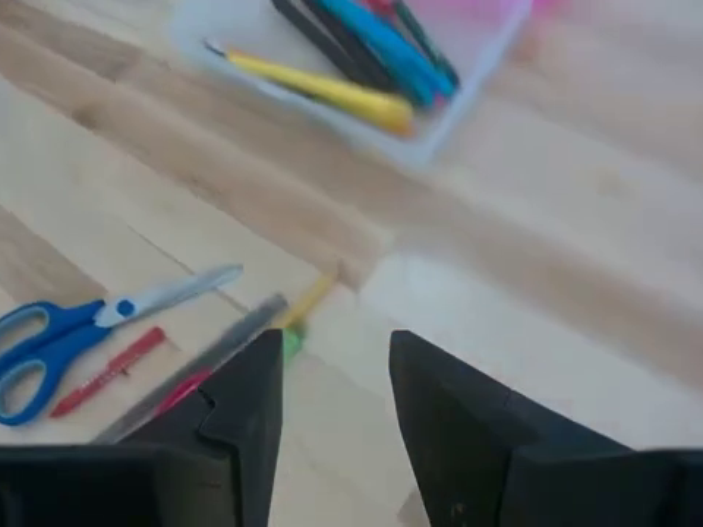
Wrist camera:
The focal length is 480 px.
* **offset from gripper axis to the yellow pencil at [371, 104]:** 39 mm to the right and 46 mm up
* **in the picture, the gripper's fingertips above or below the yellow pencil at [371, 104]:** below
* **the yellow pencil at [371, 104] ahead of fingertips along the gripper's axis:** 222 mm
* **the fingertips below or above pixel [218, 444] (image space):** above
